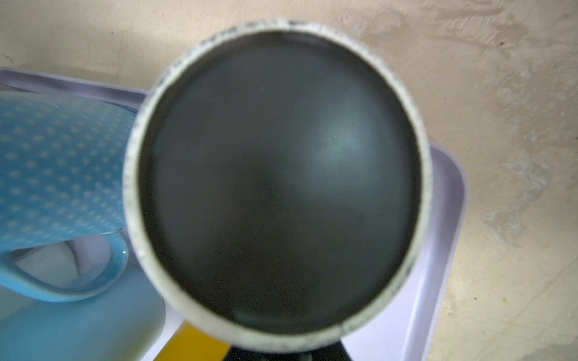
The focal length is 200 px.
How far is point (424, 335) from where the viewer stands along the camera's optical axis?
147 mm

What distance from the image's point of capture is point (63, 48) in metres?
0.166

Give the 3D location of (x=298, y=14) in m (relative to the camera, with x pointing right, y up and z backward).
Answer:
(0.010, 0.110, -0.147)

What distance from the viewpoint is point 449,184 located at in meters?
0.142

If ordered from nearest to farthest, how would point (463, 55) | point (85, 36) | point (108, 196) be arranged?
point (108, 196) → point (463, 55) → point (85, 36)

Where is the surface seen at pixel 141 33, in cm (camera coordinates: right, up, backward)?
(-11.3, 10.6, -15.9)

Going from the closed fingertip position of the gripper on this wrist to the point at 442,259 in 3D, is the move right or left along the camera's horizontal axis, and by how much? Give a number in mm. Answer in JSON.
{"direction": "right", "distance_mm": 111}

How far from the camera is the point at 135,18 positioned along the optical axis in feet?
0.520

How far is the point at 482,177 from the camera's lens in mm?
145

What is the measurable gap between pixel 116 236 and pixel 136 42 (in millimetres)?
142

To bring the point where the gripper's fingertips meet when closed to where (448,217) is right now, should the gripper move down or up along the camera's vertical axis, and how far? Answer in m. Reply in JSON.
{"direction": "up", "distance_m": 0.024}

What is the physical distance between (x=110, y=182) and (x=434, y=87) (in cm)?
21.1

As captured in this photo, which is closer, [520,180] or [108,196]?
[108,196]

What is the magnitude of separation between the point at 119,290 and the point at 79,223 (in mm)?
80

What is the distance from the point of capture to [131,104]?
0.159 m

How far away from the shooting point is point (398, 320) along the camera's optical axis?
15.6 centimetres

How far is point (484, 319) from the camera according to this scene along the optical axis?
0.154 metres

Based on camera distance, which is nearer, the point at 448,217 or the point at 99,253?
the point at 448,217

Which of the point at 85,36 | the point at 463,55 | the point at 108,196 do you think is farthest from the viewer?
the point at 85,36

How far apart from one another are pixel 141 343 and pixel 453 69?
0.294 m

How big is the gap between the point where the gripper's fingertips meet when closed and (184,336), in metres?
0.109

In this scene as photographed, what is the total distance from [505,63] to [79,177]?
0.852 feet

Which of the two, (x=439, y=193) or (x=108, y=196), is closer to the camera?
(x=108, y=196)

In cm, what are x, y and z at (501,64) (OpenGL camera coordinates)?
(14.7, 7.2, -13.8)

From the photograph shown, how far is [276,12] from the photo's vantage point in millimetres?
148

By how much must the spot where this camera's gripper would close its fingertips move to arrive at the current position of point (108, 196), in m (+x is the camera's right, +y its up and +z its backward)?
(-0.094, 0.041, -0.015)

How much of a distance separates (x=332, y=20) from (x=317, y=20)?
0.010 metres
